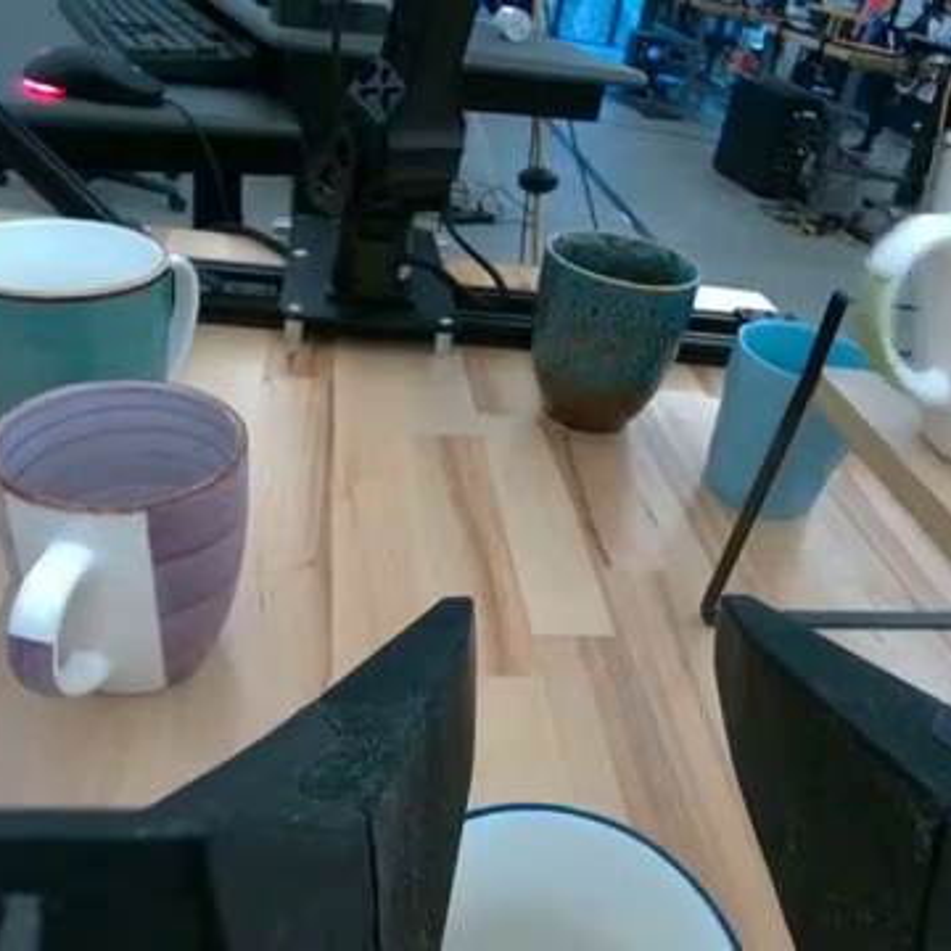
Q: Sideways distance, fingertips to the white handle at (x=51, y=579)?
A: 0.159 meters left
Q: The dark mug at (x=627, y=307) on the left side of the tool?
A: no
Q: side-to-side offset of the green mug at (x=64, y=289) from fingertips
A: 0.205 meters left
Q: In the gripper frame, how far must I translate up or down so I'm aligned with the green mug at (x=64, y=289)?
A: 0.005 meters up
Q: If the hand keeps moving straight where it points, how far until the fingertips are level with the white handle at (x=51, y=579)?
A: 0.143 meters
Q: For alignment with the thin black frame rod at (x=799, y=405), what lateral step should the arm take?
A: 0.105 meters right
